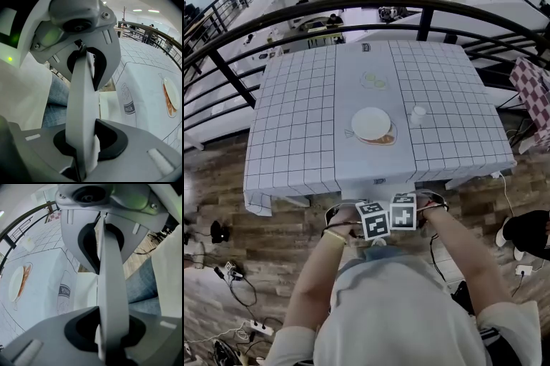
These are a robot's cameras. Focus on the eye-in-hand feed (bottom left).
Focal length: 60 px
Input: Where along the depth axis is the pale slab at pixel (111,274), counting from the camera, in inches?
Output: 2.4 inches
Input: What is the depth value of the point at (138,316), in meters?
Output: 0.047 meters
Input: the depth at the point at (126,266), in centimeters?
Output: 96.2 centimeters
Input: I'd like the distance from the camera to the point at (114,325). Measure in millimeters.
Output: 38 millimeters
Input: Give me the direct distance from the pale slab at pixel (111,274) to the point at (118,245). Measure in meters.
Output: 0.049 meters
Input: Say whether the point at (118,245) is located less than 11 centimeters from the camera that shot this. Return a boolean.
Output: true
